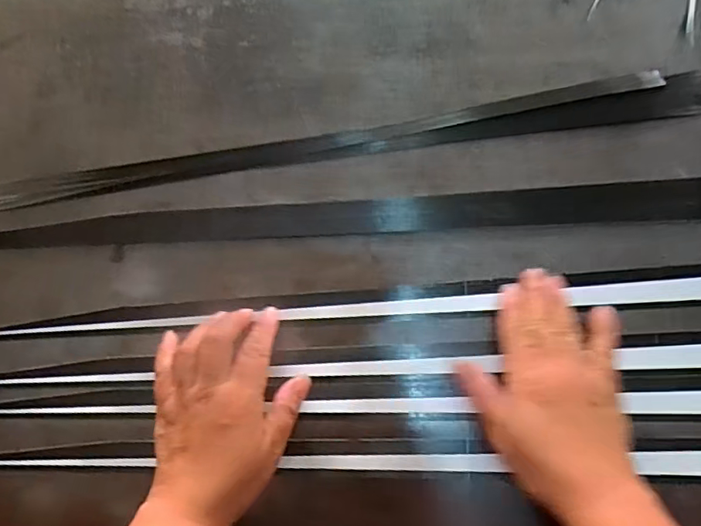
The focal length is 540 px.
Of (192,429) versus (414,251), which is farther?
(414,251)

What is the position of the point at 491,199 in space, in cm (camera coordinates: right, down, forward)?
(11.4, -5.2, 44.0)

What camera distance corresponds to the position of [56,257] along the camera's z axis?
422 mm

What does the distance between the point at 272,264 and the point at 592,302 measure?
243 millimetres

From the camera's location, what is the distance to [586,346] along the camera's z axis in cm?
38.8

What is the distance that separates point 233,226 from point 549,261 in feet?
0.820

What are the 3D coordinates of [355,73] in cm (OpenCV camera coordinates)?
(0.4, -16.0, 45.5)

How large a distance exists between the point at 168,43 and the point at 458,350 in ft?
1.149

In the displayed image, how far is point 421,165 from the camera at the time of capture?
44.1 centimetres

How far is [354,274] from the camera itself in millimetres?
424

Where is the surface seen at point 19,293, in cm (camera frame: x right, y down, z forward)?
(-26.2, 2.4, 41.8)

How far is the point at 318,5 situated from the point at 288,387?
12.66 inches

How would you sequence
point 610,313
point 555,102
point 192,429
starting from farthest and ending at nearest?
point 555,102, point 610,313, point 192,429

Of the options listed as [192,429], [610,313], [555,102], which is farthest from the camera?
[555,102]

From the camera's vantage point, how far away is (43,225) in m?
0.425

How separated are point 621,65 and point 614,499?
1.114 feet

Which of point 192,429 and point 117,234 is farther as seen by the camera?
point 117,234

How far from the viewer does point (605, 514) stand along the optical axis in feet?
1.037

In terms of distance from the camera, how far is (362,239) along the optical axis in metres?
0.436

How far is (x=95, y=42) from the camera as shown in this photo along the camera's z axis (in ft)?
1.501

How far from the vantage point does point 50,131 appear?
444mm

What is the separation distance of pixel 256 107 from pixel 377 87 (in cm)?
10.3

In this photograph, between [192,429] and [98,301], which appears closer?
[192,429]
